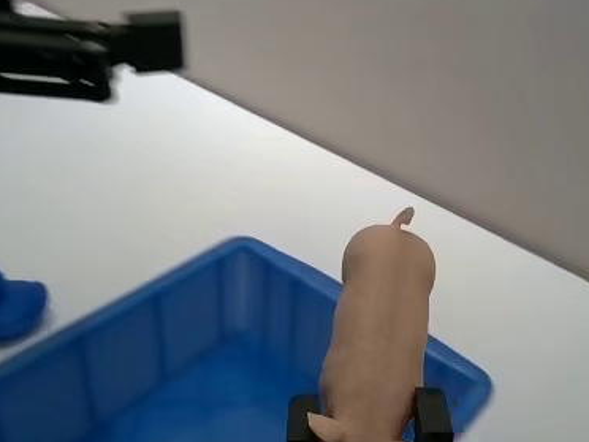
**Is the spot at 575,3 nearer the camera than the blue box at pixel 227,257 is? True or false?**
false

**Tell me if the spot at 421,67 is beyond 40 in from the camera. True or false?**
false

**Pick the farther one: the spot at 478,396 or the spot at 141,53.**
the spot at 478,396

**How far from the camera would you say the peach-pink pig doll at pixel 379,335 is, in inches?**
roughly 6.7 in

**How much more depth does the spot at 216,209 have than the spot at 140,339, in inches?**
roughly 8.2 in

